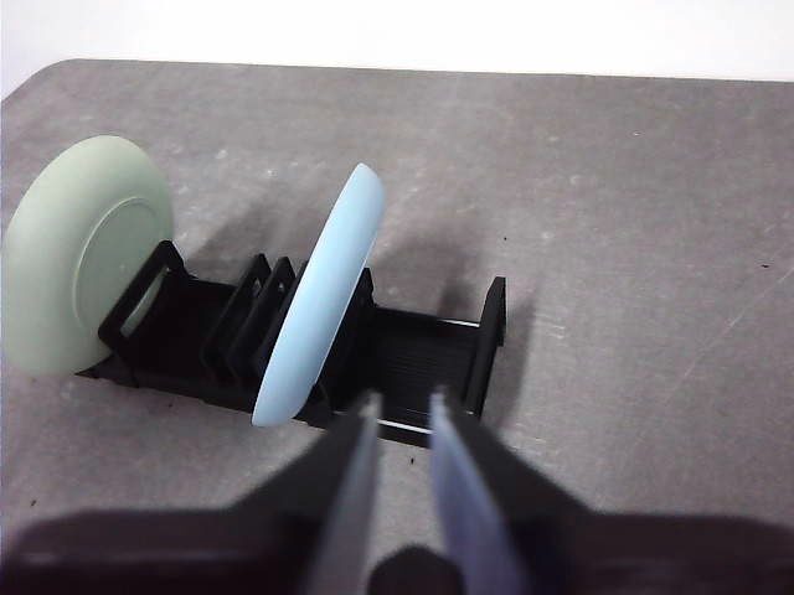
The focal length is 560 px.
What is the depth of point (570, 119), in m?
0.648
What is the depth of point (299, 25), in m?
0.760
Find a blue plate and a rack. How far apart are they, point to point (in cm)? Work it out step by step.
Blue plate: at (316, 299), depth ≈ 30.6 cm
Rack: at (423, 353), depth ≈ 47.4 cm
Offset in the image plane ≈ 7.9 cm
Depth offset = 47.4 - 30.6 = 16.8 cm
Total distance = √(offset in the image plane² + depth offset²) = √(7.9² + 16.8²) = 18.6 cm
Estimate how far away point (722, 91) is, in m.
0.645
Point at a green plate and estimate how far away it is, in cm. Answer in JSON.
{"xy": [80, 255], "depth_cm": 39.3}
